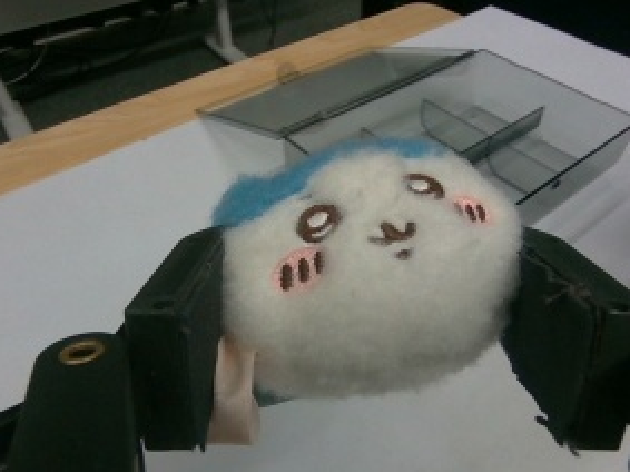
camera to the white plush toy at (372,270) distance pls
2.8 inches

